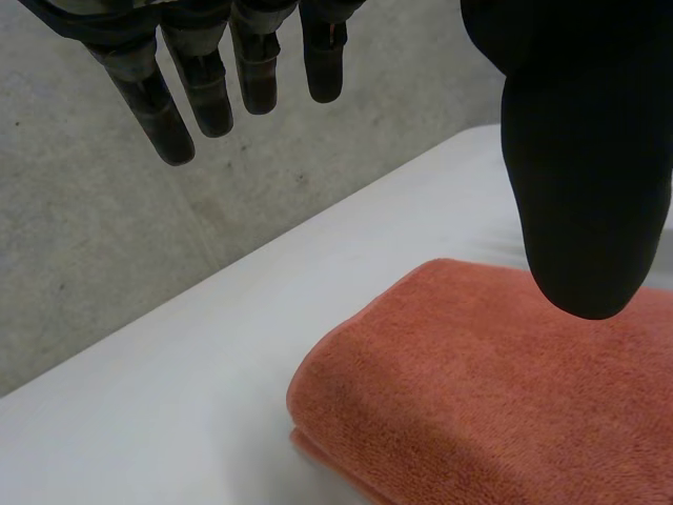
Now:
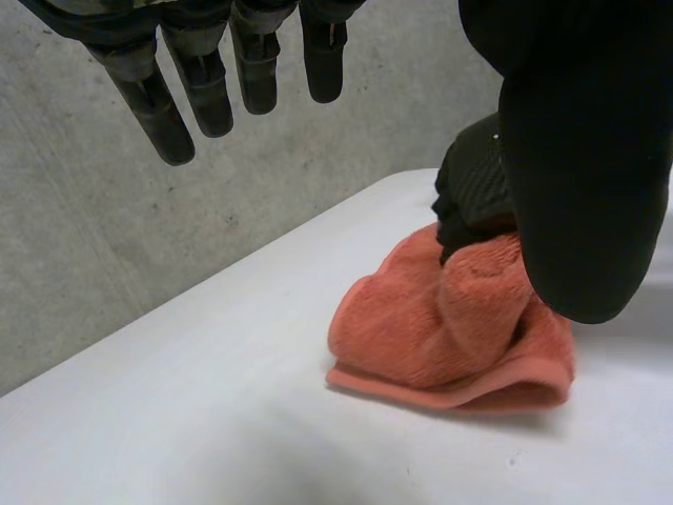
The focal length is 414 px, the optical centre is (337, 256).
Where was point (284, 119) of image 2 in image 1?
[354, 73]
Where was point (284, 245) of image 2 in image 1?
[353, 204]
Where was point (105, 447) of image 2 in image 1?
[194, 390]
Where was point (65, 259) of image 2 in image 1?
[150, 216]
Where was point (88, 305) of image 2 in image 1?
[172, 259]
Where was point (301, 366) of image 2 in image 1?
hidden
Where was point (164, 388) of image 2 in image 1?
[244, 340]
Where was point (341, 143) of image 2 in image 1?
[413, 97]
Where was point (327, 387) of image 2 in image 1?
hidden
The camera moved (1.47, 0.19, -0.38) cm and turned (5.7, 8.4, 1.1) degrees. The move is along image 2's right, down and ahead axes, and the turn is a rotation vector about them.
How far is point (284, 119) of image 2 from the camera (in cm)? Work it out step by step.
Match in image 1: (354, 73)
Lens distortion: small
Without the rotation = (354, 73) rotated by (-5.7, -8.4, -1.1) degrees = (291, 120)
Shift in x = 291 - 284 = 7 px, too small to triangulate
Estimated depth ~ 82.2 cm
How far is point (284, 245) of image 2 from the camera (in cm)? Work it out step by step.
Match in image 1: (353, 204)
Lens distortion: small
Without the rotation = (353, 204) rotated by (-5.7, -8.4, -1.1) degrees = (292, 246)
Shift in x = 292 - 284 = 8 px, too small to triangulate
Estimated depth ~ 76.3 cm
